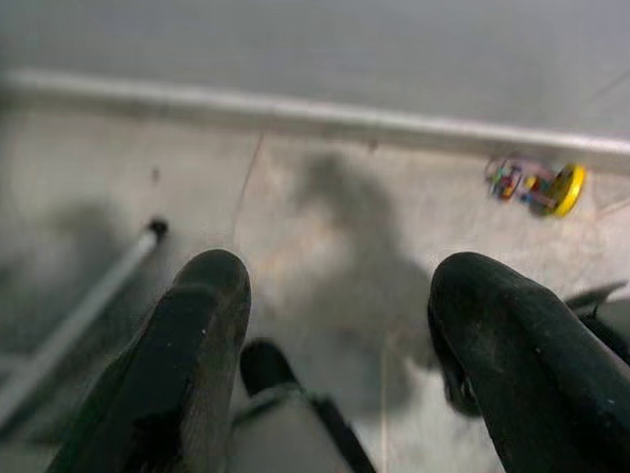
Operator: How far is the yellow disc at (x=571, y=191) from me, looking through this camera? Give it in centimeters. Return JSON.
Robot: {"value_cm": 65.4}
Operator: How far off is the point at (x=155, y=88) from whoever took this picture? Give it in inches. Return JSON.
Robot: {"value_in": 24.2}
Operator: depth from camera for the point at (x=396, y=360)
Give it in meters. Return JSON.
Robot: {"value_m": 0.674}
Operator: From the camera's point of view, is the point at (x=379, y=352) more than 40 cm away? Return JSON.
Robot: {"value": true}
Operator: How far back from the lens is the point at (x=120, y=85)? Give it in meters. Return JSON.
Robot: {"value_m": 0.619}
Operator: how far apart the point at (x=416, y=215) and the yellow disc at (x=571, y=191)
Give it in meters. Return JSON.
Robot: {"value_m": 0.230}
